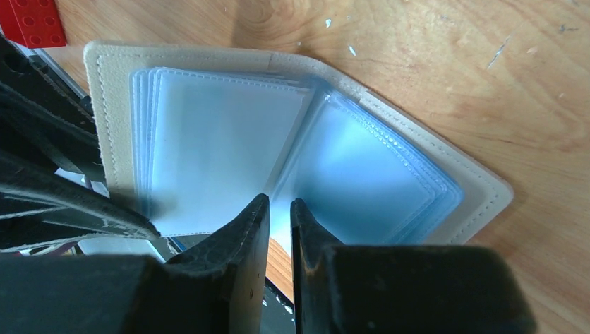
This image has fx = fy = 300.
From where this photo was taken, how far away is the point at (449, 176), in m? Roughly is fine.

about 0.10 meters

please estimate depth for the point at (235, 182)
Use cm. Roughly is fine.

about 14 centimeters

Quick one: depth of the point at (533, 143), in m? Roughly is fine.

about 0.09 meters

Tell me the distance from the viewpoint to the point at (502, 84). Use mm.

about 85 millimeters

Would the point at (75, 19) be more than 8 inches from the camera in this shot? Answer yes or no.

yes

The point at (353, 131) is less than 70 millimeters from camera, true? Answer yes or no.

no

